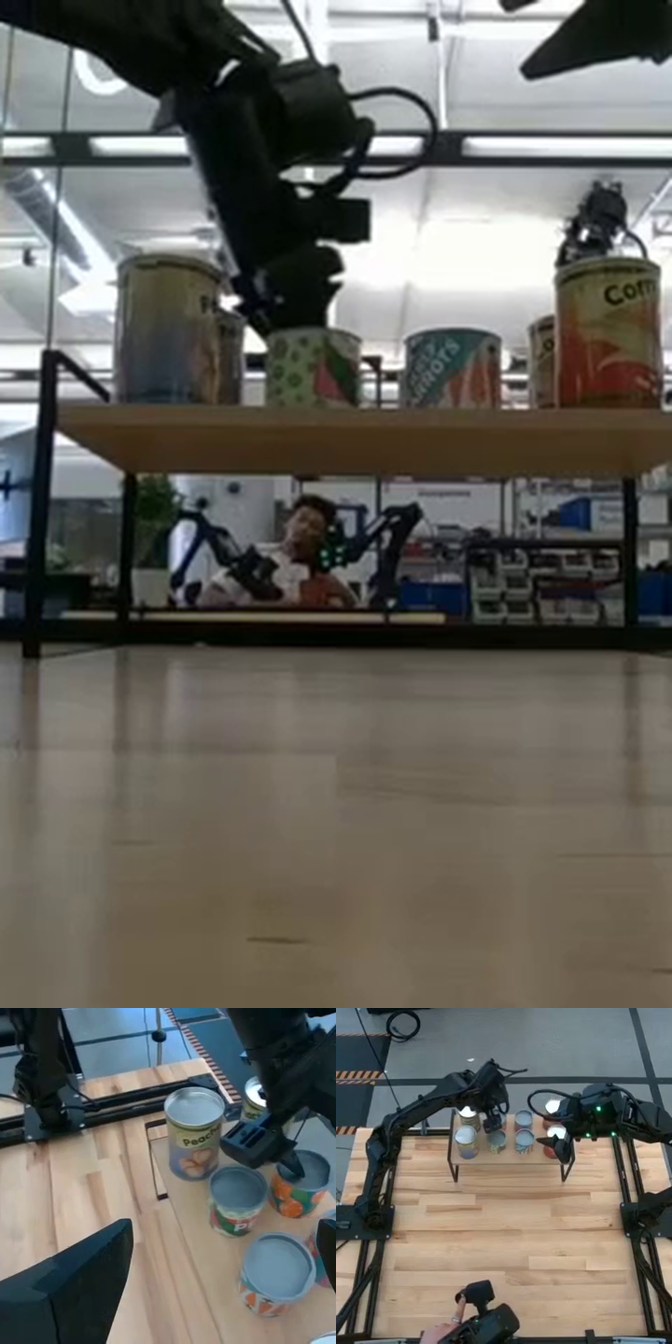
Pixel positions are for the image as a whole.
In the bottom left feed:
Along the gripper's pointing direction, would the cans at (x=237, y=1198) lie beyond a 0.13 meters advance?
Answer:
yep
Would you say the cans at (x=237, y=1198) is left or right of the gripper?
Answer:
right
